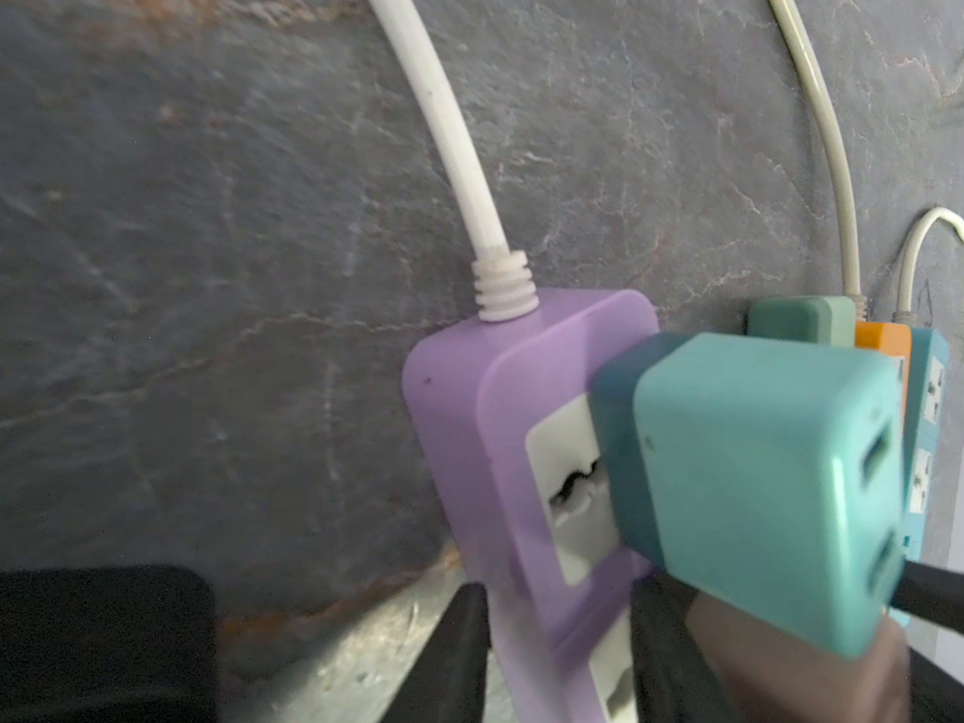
**If the camera had to face away from the teal plug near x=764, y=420, which way would it rotate, right or left?**
Left.

**Suppose I rotate this shot 90° counterclockwise to make it portrait. Will the purple socket strip sit lower or higher in the frame than the teal plug?**
Lower.

